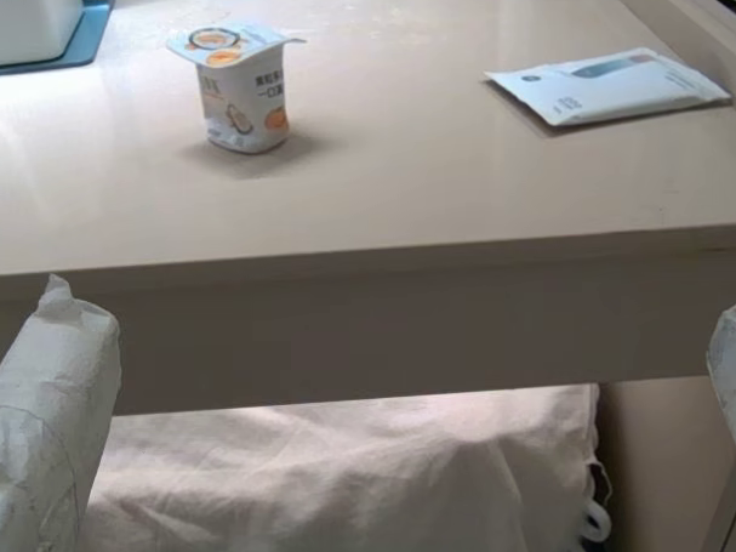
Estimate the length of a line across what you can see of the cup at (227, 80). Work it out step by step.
True size ≈ 7.2 cm
Endpoints: (227, 23), (229, 150)
Size in the image = √((229 − 227)² + (150 − 23)²) = 127 px
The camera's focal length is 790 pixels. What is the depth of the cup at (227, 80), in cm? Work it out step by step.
Depth = focal length × true size ÷ size in the image = 790 × 7.2 ÷ 127 = 44.8 cm
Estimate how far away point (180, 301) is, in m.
0.392
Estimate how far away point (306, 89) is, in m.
0.537
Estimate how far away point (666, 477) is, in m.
0.614
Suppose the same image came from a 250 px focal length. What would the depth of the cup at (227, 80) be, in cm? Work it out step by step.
Depth = focal length × true size ÷ size in the image = 250 × 7.2 ÷ 127 = 14.2 cm
